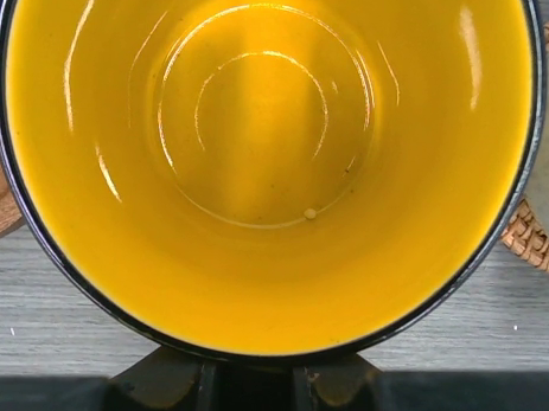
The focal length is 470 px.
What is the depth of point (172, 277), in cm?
10.0
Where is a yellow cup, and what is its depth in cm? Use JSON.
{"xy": [266, 152], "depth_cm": 14.1}
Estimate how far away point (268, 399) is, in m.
0.096
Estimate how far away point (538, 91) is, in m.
0.082
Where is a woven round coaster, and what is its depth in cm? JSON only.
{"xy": [524, 235], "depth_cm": 17.0}
